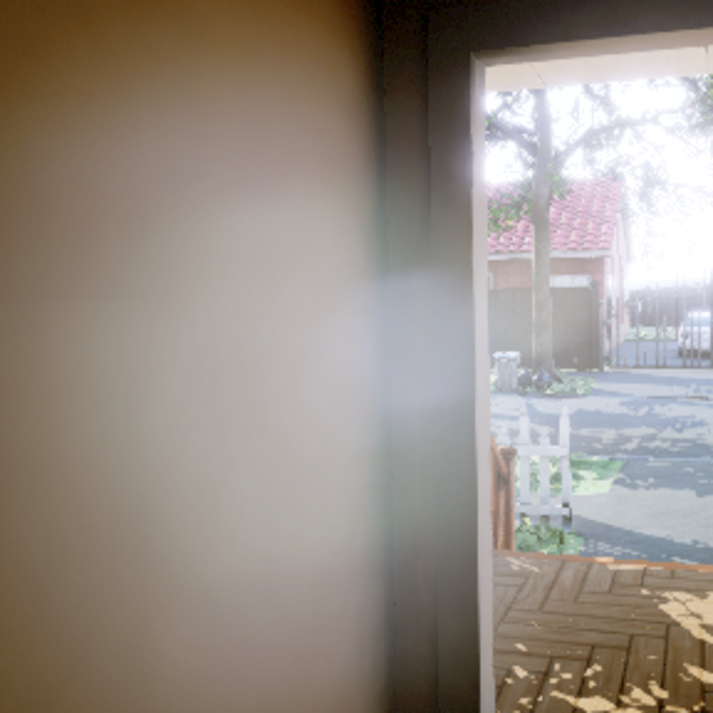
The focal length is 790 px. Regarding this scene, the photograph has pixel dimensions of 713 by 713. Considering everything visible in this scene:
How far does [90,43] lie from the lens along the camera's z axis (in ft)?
3.98

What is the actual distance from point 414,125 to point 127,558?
4.59 ft

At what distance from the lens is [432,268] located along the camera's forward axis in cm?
220

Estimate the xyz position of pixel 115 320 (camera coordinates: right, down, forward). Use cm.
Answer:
(-35, -6, 128)

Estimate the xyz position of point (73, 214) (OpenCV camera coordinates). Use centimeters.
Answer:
(-39, -20, 119)

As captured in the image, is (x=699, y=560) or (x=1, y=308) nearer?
(x=1, y=308)

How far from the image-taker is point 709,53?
4166 millimetres

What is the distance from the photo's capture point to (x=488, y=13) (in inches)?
81.5

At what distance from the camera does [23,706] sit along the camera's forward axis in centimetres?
114

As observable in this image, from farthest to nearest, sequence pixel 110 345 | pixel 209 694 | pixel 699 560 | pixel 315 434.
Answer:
pixel 699 560, pixel 315 434, pixel 209 694, pixel 110 345

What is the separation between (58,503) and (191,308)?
0.41m

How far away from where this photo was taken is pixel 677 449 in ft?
38.6

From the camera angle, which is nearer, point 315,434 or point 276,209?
point 276,209

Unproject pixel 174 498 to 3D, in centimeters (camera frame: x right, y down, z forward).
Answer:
(-29, 24, 141)

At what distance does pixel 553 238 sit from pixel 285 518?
27.7 m

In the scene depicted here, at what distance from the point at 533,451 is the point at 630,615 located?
13.8 feet

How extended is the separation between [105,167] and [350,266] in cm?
87

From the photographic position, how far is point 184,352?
1430 millimetres

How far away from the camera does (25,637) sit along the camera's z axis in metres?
1.14

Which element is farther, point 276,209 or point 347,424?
point 347,424

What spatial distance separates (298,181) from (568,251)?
26661 mm

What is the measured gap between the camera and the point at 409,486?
2.29 metres

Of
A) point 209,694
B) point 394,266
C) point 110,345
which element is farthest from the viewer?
point 394,266
